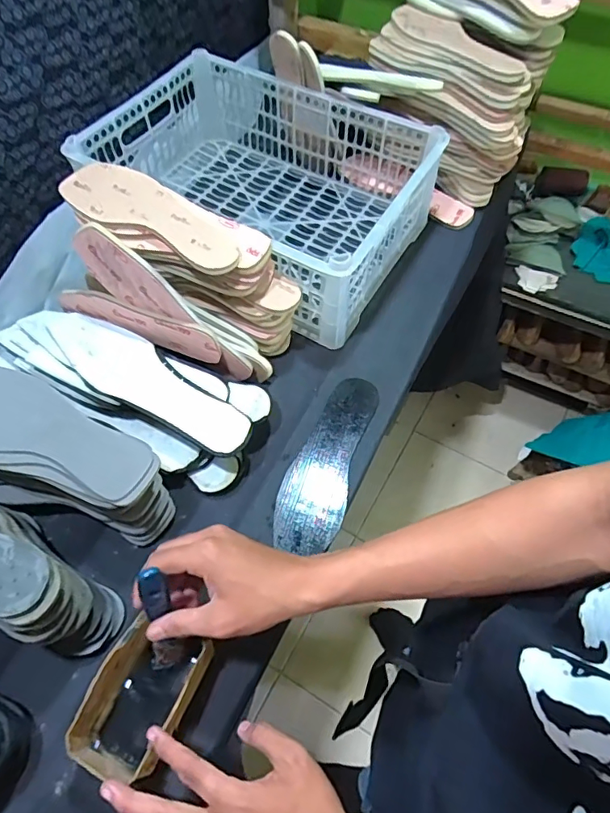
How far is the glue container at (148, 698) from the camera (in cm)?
45.0
